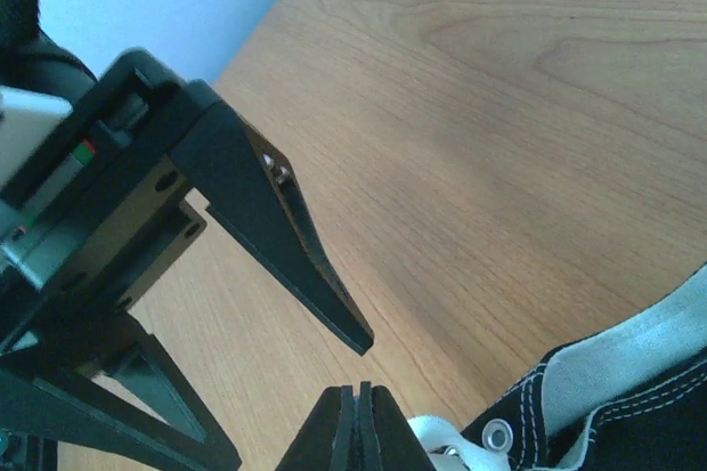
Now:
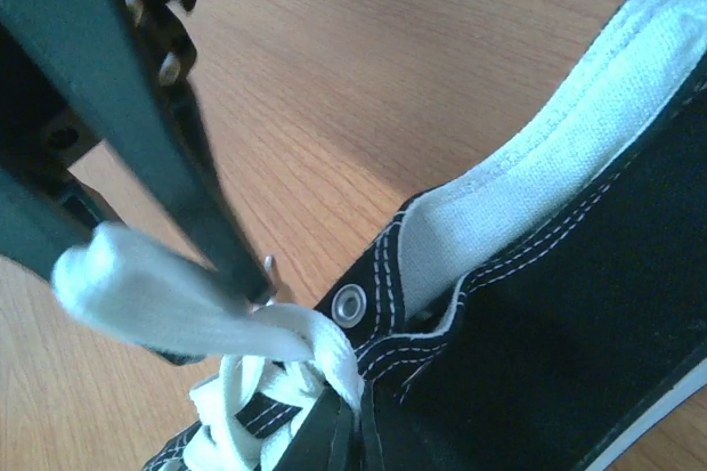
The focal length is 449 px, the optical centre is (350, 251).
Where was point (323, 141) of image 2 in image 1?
[436, 245]
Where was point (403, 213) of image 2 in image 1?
[544, 365]
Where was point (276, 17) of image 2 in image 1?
[386, 121]
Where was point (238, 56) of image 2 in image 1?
[351, 153]
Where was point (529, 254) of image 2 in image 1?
[655, 402]
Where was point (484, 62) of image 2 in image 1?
[590, 189]
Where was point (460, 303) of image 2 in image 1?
[591, 440]
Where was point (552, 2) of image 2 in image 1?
[656, 141]
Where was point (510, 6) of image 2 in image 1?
[614, 139]
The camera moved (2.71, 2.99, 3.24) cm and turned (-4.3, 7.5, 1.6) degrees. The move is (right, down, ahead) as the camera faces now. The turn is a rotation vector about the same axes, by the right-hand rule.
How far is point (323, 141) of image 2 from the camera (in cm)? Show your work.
In image 1: (436, 245)
Lens distortion: small
Corrected for the turn = (436, 245) rotated by (4.3, -7.5, -1.6) degrees = (376, 210)
Disparity in y = 210 - 141 = 69 px
Pixels from centre = 210 - 251 = -41 px
Depth = (focal length * move down - pixels from centre * move ahead) / disparity = (449 * 2.99 - (-41) * 3.24) / 69 = (1342.51 - (-132.84)) / 69 = 1475.35 / 69 = 21.4 cm
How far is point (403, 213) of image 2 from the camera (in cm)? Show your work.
In image 1: (544, 365)
Lens distortion: small
Corrected for the turn = (544, 365) rotated by (4.3, -7.5, -1.6) degrees = (478, 321)
Disparity in y = 321 - 213 = 108 px
Pixels from centre = 321 - 251 = 70 px
Depth = (focal length * move down - pixels from centre * move ahead) / disparity = (449 * 2.99 - 70 * 3.24) / 108 = (1342.51 - 226.8) / 108 = 1115.71 / 108 = 10.3 cm
